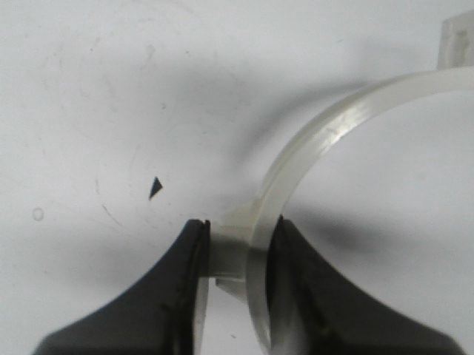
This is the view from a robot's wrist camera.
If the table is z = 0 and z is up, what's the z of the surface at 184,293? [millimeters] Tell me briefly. Relative to the table, the height of the surface at 184,293 is 85 mm.
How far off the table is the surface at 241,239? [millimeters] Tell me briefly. Relative to the table, the height of the surface at 241,239 is 45 mm.
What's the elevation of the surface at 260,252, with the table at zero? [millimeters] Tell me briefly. Measured up from the table, the surface at 260,252 is at 48 mm.
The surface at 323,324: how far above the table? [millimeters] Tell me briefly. Relative to the table, the height of the surface at 323,324 is 98 mm.
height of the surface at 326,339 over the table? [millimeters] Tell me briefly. Measured up from the table, the surface at 326,339 is at 101 mm.
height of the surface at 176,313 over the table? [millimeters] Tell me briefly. Measured up from the table, the surface at 176,313 is at 93 mm.
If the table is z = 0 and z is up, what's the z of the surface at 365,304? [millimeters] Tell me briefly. The surface at 365,304 is 90 mm above the table.
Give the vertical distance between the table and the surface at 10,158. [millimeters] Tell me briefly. Measured up from the table, the surface at 10,158 is at 0 mm.
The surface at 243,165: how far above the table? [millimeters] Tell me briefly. Measured up from the table, the surface at 243,165 is at 0 mm.
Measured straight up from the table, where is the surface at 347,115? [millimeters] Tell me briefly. The surface at 347,115 is 51 mm above the table.
